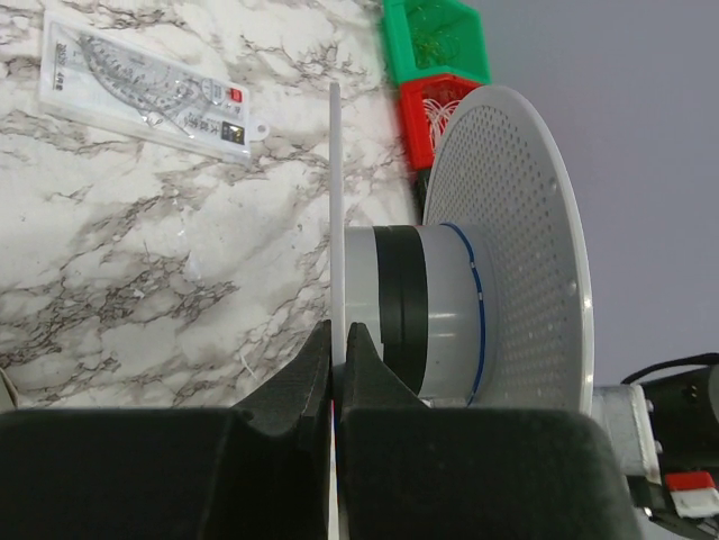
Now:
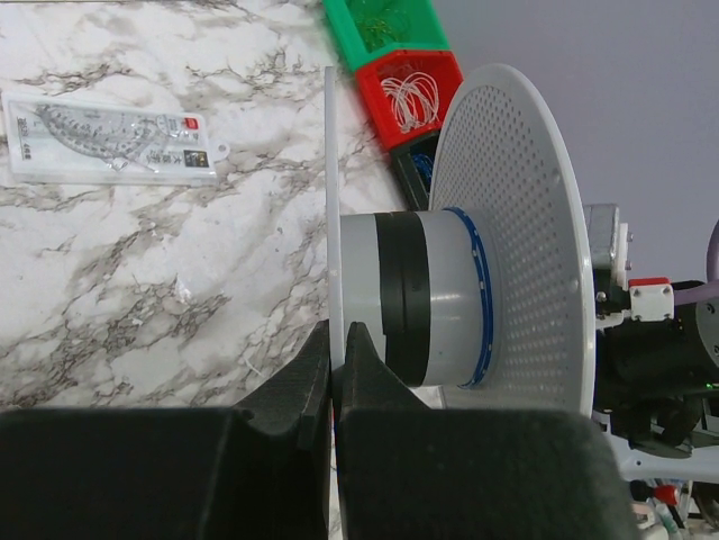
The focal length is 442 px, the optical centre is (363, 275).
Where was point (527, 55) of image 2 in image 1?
[561, 110]
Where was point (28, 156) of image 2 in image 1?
[59, 87]
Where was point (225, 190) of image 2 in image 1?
[254, 173]
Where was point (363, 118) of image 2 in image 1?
[397, 132]
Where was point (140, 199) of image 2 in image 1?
[168, 162]
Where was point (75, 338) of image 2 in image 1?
[69, 298]
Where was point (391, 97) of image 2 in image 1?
[427, 118]
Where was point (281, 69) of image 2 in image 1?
[331, 63]
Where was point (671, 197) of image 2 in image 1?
[666, 276]
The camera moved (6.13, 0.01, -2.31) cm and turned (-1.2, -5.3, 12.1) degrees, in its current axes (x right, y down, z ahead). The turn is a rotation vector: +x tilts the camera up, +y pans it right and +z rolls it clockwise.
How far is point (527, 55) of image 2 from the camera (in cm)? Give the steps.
Match in image 1: (561, 110)
Lens distortion: small
Without the rotation = (561, 110) rotated by (1.2, 5.3, -12.1) degrees = (571, 47)
Parallax in x = 571 - 527 = 44 px
Pixels from centre = 571 - 363 = 208 px
Depth = (focal length * move right - pixels from centre * move ahead) / parallax = (442 * 6.13 - 208 * (-2.31)) / 44 = (2709.46 - (-480.48)) / 44 = 3189.94 / 44 = 72.5 cm
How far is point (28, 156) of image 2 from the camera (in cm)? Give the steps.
Match in image 1: (59, 87)
Lens distortion: small
Without the rotation = (59, 87) rotated by (1.2, 5.3, -12.1) degrees = (83, 148)
Parallax in x = 83 - 28 = 55 px
Pixels from centre = 83 - 363 = -280 px
Depth = (focal length * move right - pixels from centre * move ahead) / parallax = (442 * 6.13 - (-280) * (-2.31)) / 55 = (2709.46 - 646.8) / 55 = 2062.66 / 55 = 37.5 cm
